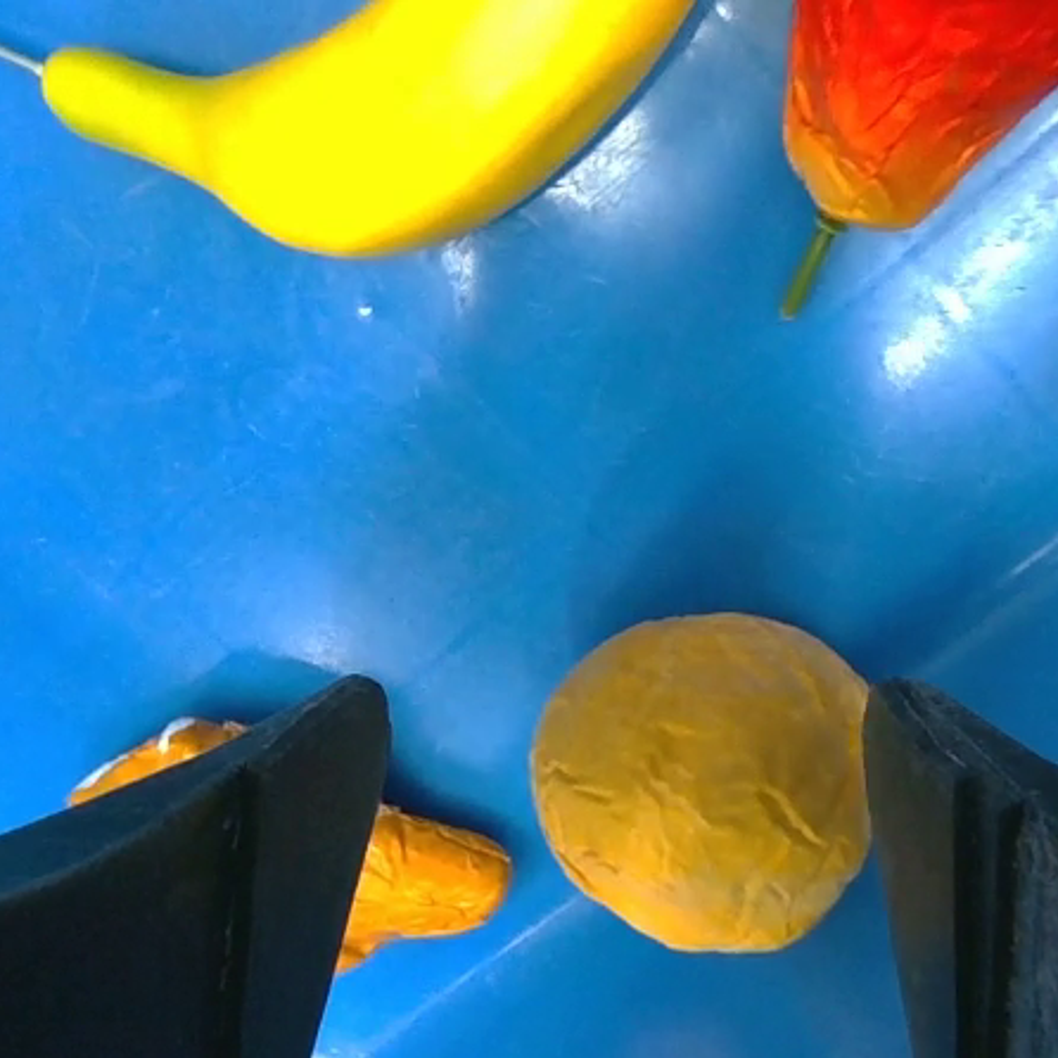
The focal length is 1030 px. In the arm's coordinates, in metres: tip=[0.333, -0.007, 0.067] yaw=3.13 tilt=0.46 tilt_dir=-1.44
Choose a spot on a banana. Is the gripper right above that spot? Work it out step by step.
Banana: pixel (380, 136)
Spot straight below the gripper: (633, 645)
Gap right in the image ≈ -0.033 m
Gap up in the image ≈ 0.075 m
Image right, in the arm's axes = (cos(yaw), sin(yaw)) = (cos(3.13), sin(3.13)) = (-1.000, 0.012)
Image up, in the arm's axes = (-sin(yaw), cos(yaw)) = (-0.012, -1.000)
Move = gap right × image right + gap up × image up = -0.033 × (-1.000, 0.012) + 0.075 × (-0.012, -1.000) = (0.032, -0.075) m
Goal = tip + move = (0.333, -0.007) + (0.032, -0.075) = (0.365, -0.082) m
Distance to move = √(0.032² + (-0.075)²) = 0.082 m
Lined up (within 0.02 m)? 0.082 ≥ 0.02, so no
